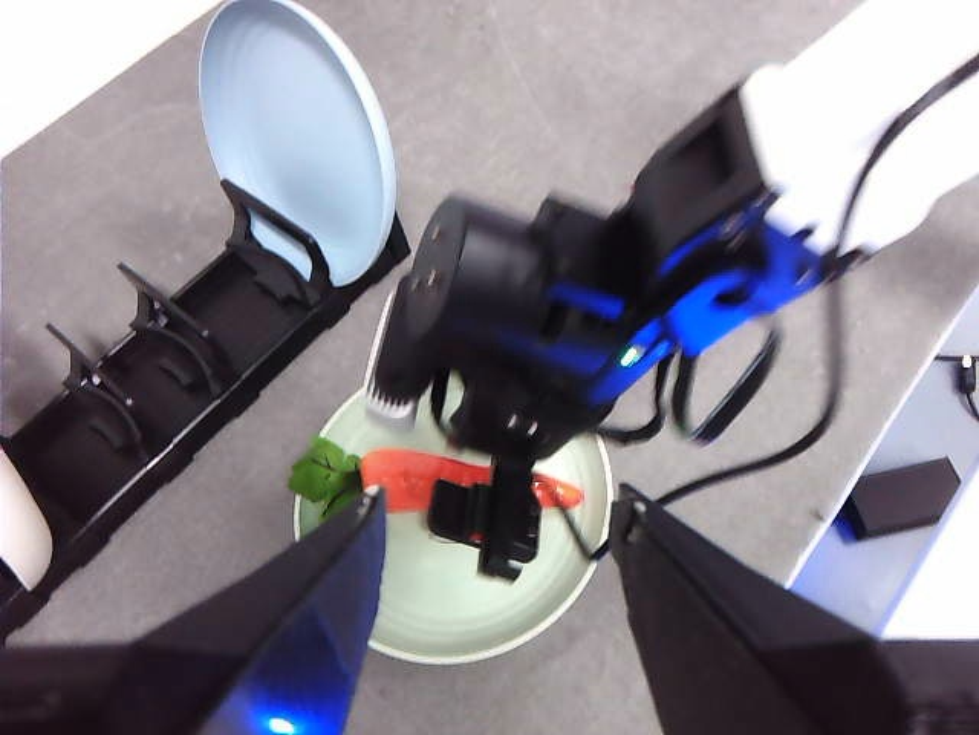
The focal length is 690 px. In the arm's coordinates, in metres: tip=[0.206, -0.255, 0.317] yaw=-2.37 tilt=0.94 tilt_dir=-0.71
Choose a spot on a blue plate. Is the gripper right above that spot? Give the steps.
Blue plate: pixel (302, 137)
Going straight down, the gripper lands at: (573, 717)
Gap right in the image: about -0.166 m
Gap up in the image: about 0.370 m
Image right, in the arm's axes = (cos(yaw), sin(yaw)) = (cos(-2.37), sin(-2.37)) = (-0.717, -0.697)
Image up, in the arm's axes = (-sin(yaw), cos(yaw)) = (0.697, -0.717)
Move = gap right * image right + gap up * image up = -0.166 * (-0.717, -0.697) + 0.370 * (0.697, -0.717) = (0.377, -0.150) m
Target = tip + move = (0.206, -0.255) + (0.377, -0.150) = (0.583, -0.405) m
Length of the move = sqrt(0.377^2 + (-0.150)^2) = 0.406 m
Lined up (within 0.02 m)? 0.406 >= 0.02, so no
